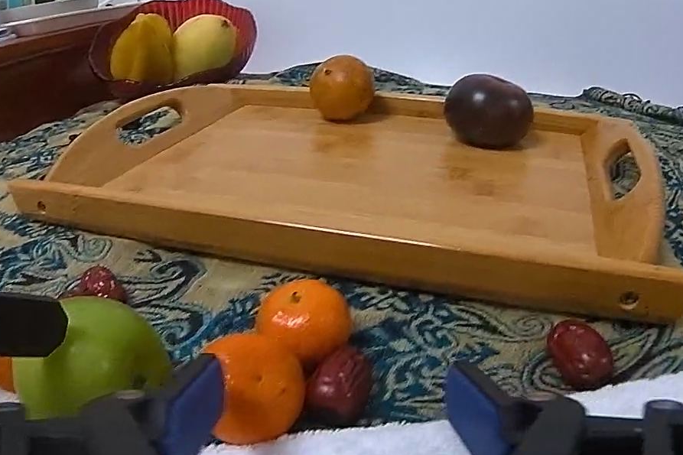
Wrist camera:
1. To drag a selection box from the center of the glossy dark brown fruit located at <583, 357> to the center of the dark purple fruit located at <489, 112> in top-origin pixel coordinates, would the y displacement be positive or negative?
Negative.
2. Which side of the photo is the dark purple fruit located at <489, 112> on, left or right?
Right.
3. Suppose the picture is rotated 270 degrees counterclockwise. Is the glossy dark brown fruit located at <583, 357> then in the top or bottom half?
Bottom.
4. Which has less clearance from the photo's bottom edge, the glossy dark brown fruit located at <583, 357> or the dark purple fruit located at <489, 112>?
The glossy dark brown fruit.
